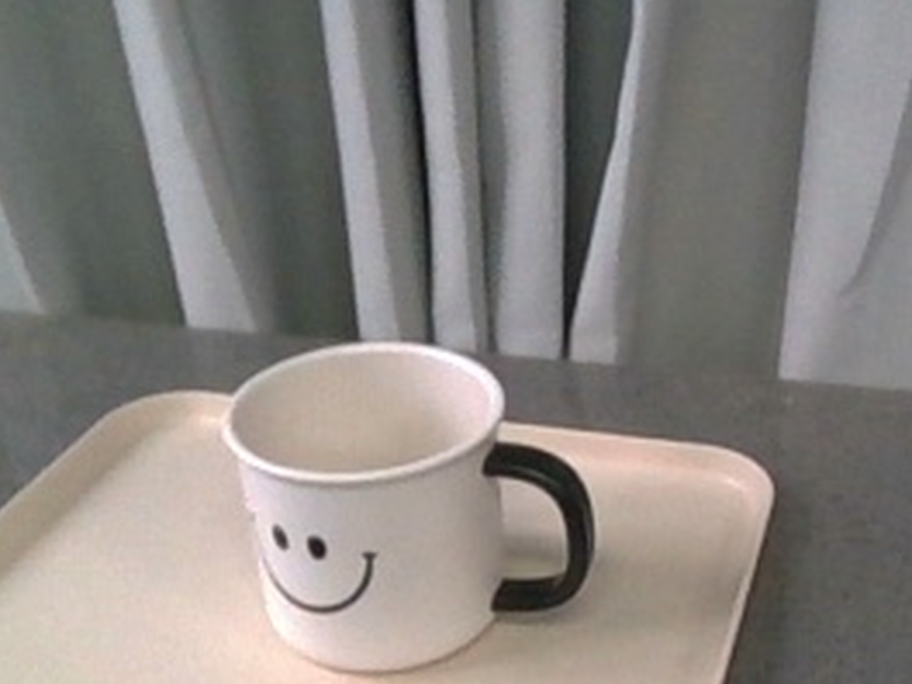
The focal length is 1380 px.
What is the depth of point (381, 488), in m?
0.435
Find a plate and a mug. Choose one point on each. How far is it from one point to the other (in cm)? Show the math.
Plate: at (63, 637), depth: about 50.9 cm
Mug: at (374, 506), depth: about 43.9 cm
Gap across the image: about 13.8 cm
Depth gap = 50.9 - 43.9 = 7.0 cm
Distance = sqrt(gap across the image^2 + depth gap^2) = sqrt(13.8^2 + 7.0^2) = 15.5 cm
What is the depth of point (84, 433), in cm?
64.1
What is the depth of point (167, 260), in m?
0.752
